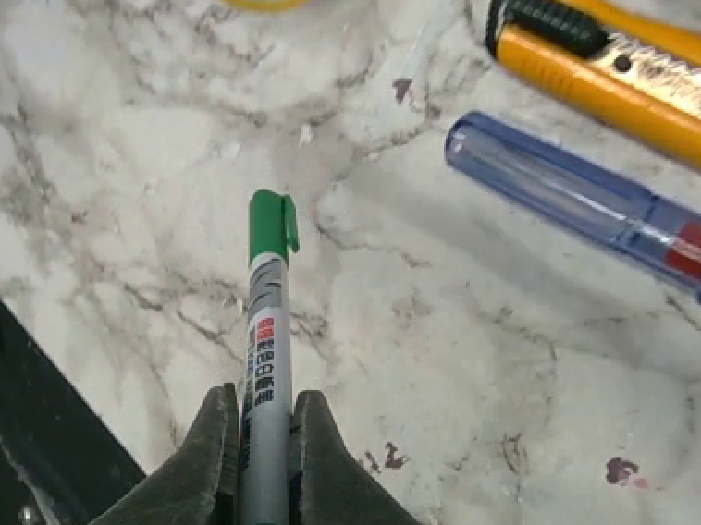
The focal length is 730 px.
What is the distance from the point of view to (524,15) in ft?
0.758

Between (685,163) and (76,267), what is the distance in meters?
0.293

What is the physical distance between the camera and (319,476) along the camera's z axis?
0.319ft

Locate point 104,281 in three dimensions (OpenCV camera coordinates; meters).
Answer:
(-0.126, 0.010, 0.364)

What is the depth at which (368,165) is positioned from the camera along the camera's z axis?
0.280m

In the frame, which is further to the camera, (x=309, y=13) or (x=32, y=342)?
(x=32, y=342)

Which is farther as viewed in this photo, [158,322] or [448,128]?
[158,322]

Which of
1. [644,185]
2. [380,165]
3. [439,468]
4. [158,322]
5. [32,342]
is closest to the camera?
[644,185]

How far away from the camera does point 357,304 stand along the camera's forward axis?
277 mm

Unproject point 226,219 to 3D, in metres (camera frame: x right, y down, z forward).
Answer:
(-0.055, -0.019, 0.320)

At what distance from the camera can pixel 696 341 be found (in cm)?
21.1

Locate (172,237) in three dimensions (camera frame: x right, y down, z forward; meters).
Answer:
(-0.084, -0.012, 0.338)

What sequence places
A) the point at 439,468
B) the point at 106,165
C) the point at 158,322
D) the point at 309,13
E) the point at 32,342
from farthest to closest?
the point at 32,342, the point at 106,165, the point at 158,322, the point at 309,13, the point at 439,468

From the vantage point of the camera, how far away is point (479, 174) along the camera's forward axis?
0.238 metres

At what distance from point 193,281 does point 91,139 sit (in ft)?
0.364

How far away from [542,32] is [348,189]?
91 mm

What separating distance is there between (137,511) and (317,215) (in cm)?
21.5

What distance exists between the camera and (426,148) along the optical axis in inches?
10.51

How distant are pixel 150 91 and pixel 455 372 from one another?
209 mm

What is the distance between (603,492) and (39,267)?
12.40 inches

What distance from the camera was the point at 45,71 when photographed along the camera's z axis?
0.410 metres

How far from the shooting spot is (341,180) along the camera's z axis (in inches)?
11.30
